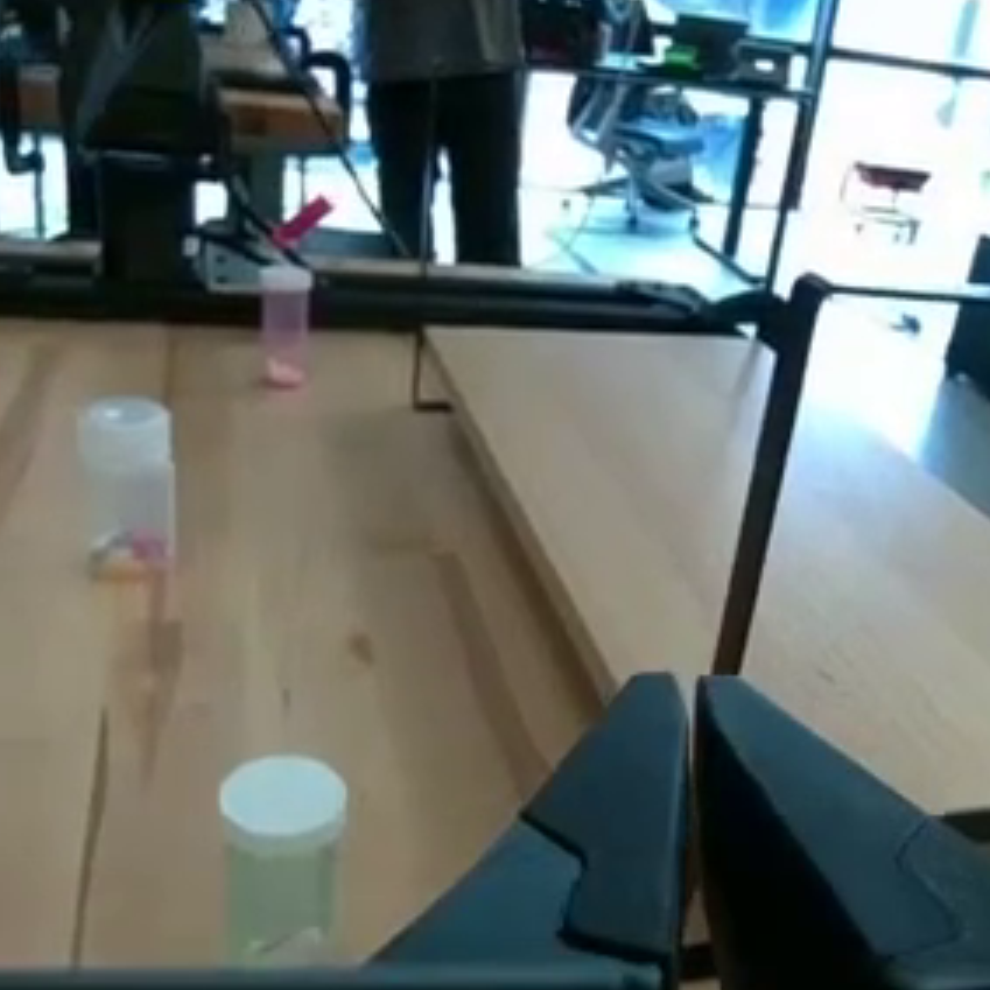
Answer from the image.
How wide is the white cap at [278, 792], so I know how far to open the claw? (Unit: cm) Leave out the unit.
2.5
